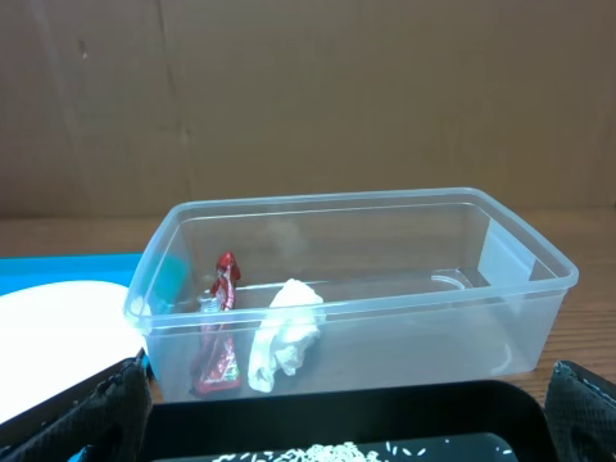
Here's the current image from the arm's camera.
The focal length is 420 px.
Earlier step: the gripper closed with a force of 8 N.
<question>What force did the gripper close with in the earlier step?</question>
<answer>8 N</answer>
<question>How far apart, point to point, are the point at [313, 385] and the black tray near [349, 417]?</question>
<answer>The vector from the point at [313, 385] to the black tray near [349, 417] has a length of 5 cm.</answer>
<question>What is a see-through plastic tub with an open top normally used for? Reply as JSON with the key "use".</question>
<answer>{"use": "storing and carrying small items"}</answer>
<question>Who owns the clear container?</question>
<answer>I can't tell from the photo who owns it.</answer>
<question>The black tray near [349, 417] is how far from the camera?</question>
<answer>The black tray near [349, 417] has a depth from the camera of 27 cm.</answer>
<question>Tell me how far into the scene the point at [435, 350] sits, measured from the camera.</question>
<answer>The range from the camera to the point at [435, 350] is 30 cm.</answer>
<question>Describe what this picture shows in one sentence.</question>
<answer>A clear plastic container holding a shiny red wrapper and a crumpled white item sits on a wooden surface, with a black tray in front of it and a white round object on something blue to the left.</answer>
